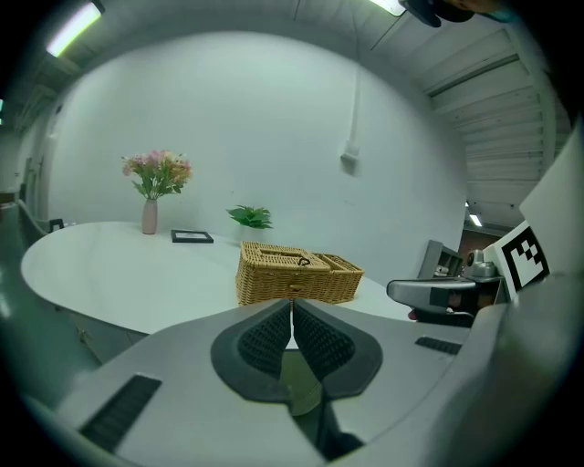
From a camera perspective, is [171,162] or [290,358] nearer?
[290,358]

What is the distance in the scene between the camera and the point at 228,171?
1.990ft

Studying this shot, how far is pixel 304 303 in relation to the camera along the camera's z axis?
0.307 feet

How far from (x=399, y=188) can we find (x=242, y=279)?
107.5cm

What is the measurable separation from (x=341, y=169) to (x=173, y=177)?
2.569 feet

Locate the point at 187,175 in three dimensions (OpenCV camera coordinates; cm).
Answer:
(-39.8, -21.6, 43.0)

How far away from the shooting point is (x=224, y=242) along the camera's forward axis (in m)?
0.578

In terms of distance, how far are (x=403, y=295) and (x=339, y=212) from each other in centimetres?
64.8

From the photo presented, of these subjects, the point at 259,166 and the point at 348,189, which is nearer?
the point at 259,166

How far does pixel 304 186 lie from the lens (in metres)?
0.683

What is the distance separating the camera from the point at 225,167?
23.64 inches

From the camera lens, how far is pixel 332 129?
0.660 m

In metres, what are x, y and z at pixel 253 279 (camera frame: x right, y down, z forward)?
(-0.068, 0.082, 0.227)

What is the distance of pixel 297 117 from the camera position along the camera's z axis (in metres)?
0.617

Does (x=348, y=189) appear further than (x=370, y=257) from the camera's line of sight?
No

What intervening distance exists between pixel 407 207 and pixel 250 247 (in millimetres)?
1100

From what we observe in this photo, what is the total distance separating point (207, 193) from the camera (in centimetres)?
60.5

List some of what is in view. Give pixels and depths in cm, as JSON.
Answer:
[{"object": "green plant", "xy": [250, 216], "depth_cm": 53.6}]
